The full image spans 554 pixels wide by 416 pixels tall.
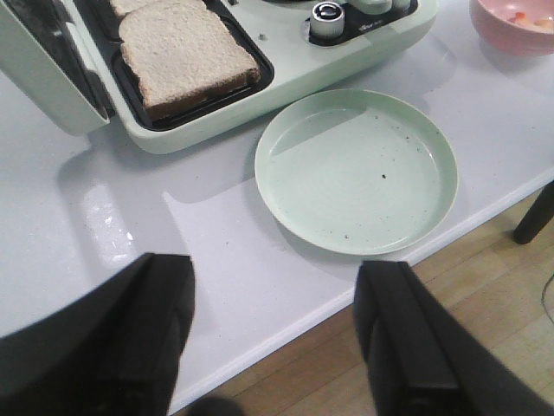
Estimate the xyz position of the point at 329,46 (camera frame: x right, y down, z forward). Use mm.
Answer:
(51, -140, 418)

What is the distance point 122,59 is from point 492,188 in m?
0.373

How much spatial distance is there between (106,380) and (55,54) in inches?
10.85

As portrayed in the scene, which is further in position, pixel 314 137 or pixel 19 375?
pixel 314 137

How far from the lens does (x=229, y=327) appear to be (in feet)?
1.108

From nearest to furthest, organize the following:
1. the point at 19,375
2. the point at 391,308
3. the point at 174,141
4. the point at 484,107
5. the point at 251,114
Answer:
the point at 19,375 < the point at 391,308 < the point at 174,141 < the point at 251,114 < the point at 484,107

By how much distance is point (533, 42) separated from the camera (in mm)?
434

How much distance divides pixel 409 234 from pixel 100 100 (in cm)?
28.4

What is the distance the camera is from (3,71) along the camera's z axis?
0.262m

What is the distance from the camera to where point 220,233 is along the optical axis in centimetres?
38.0

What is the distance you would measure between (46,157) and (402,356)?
44.0 cm

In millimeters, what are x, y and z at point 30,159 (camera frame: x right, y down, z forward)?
(-248, -29, 430)

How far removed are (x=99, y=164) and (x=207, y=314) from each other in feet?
0.628

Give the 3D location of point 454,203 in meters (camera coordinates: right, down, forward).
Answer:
(0.151, 0.012, 0.367)

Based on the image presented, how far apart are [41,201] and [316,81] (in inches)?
11.29

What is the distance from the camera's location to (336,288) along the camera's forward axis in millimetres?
352

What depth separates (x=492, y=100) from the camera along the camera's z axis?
0.455 meters

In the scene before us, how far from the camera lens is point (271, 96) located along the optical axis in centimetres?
40.0

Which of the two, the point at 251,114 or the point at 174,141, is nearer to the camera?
the point at 174,141

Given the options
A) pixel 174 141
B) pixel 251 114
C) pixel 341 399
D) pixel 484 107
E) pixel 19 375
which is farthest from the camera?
pixel 341 399

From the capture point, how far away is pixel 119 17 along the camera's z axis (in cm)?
43.4

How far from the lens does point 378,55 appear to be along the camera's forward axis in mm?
439

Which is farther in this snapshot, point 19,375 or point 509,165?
point 509,165
